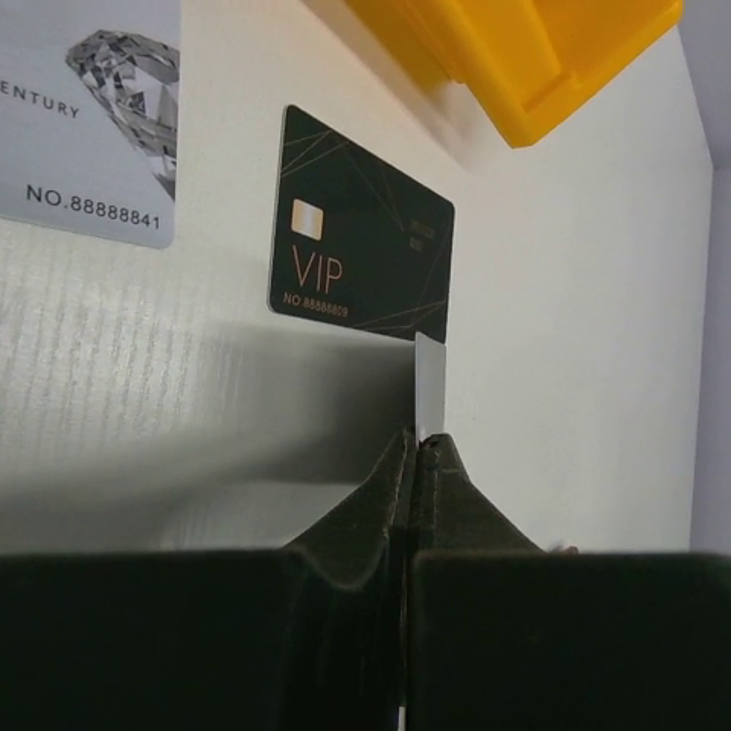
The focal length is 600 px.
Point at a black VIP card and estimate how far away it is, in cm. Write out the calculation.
Pixel: (363, 245)
Opposite edges: (355, 328), (371, 153)
Span in the image = sqrt((371 - 355)**2 + (328 - 153)**2) = 176 px
Physical span ~ 5.3 cm
Distance from the camera = focal length * physical span / span in the image = 600 * 5.3 / 176 = 18.1 cm
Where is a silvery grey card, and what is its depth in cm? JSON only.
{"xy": [70, 107], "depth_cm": 10.6}
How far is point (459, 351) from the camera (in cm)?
23.0
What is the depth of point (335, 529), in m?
0.085
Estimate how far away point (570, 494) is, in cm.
34.7
